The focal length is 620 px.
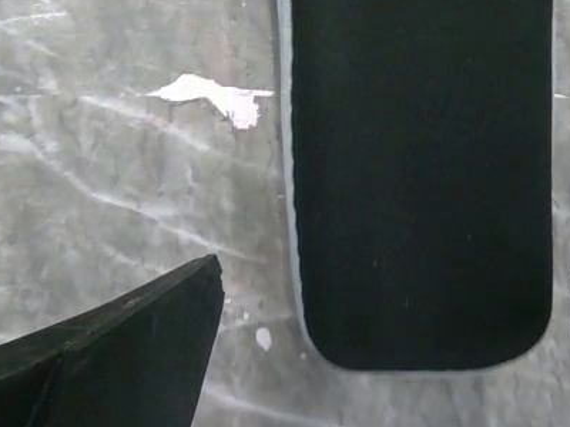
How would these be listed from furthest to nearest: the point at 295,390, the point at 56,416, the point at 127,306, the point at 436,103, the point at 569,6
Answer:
the point at 295,390, the point at 569,6, the point at 436,103, the point at 127,306, the point at 56,416

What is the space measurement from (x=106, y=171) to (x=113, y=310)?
10.1 cm

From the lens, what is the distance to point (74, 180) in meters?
0.211

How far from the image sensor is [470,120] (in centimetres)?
16.6

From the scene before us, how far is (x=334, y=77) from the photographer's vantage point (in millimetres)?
165

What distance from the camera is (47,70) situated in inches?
8.02

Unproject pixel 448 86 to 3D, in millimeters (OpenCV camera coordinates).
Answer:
(45, -35, 164)

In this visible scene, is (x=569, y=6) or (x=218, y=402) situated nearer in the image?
(x=569, y=6)

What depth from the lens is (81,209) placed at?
0.698ft

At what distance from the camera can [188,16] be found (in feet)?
0.655

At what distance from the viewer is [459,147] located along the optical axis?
16.8cm

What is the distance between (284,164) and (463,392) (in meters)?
0.110

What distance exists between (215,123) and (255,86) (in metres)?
0.017

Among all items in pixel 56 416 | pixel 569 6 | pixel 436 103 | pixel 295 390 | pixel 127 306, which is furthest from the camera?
pixel 295 390

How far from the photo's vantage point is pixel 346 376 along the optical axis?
22.7 centimetres

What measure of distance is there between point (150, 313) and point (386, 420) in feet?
0.460

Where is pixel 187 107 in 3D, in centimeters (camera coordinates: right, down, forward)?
(-3.0, -3.4, 20.6)

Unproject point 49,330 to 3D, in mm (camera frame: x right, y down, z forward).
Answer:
(-37, 19, 111)

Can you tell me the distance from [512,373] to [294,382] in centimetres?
8.3

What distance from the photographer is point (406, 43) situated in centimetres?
16.3

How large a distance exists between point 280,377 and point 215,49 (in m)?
0.115

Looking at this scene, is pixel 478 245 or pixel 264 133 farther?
pixel 264 133
